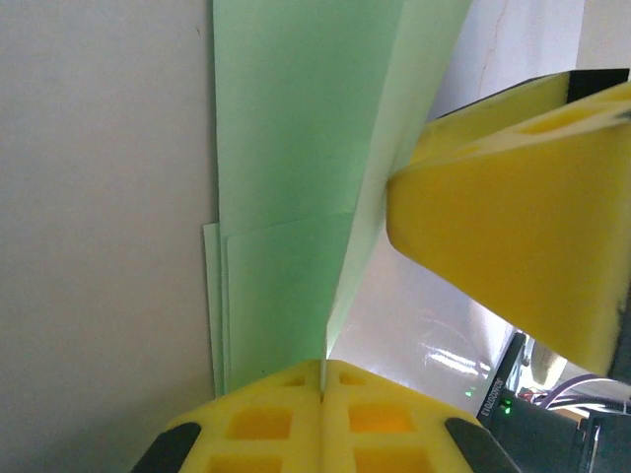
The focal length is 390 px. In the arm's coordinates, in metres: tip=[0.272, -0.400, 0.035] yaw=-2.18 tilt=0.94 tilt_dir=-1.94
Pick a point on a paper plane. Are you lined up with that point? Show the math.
Paper plane: pixel (296, 148)
Spot straight below the gripper: (275, 359)
Gap right in the picture: about 0.010 m
Gap up in the picture: about 0.054 m
Picture right, in the arm's axes = (cos(yaw), sin(yaw)) = (cos(-2.18), sin(-2.18)) = (-0.572, -0.820)
Picture up, in the arm's axes = (-sin(yaw), cos(yaw)) = (0.820, -0.572)
Move = gap right * picture right + gap up * picture up = 0.010 * (-0.572, -0.820) + 0.054 * (0.820, -0.572) = (0.039, -0.039) m
Target = tip + move = (0.272, -0.400) + (0.039, -0.039) = (0.311, -0.439) m
Length of the move = sqrt(0.039^2 + (-0.039)^2) = 0.055 m
Lined up (within 0.02 m)? 0.055 >= 0.02, so no
